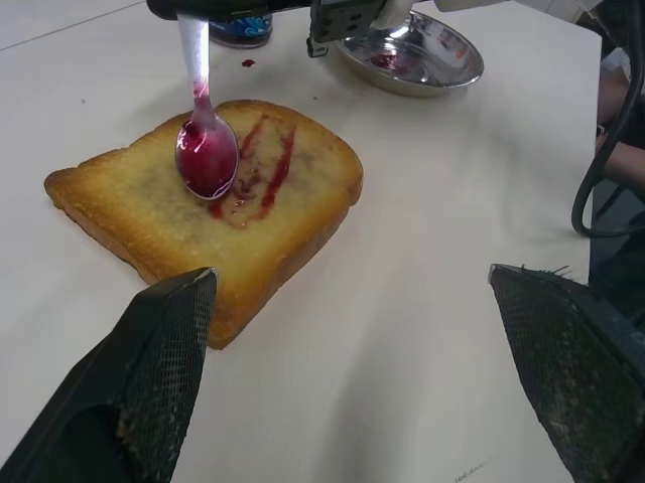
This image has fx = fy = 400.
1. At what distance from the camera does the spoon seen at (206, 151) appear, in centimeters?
16.9
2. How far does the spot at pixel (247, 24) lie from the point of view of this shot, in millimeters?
310
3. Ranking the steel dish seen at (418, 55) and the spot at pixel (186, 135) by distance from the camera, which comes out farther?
steel dish seen at (418, 55)
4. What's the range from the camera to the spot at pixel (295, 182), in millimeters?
206
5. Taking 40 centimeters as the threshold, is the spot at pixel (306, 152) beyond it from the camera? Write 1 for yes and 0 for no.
0
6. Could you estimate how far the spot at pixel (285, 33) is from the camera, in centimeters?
35.4
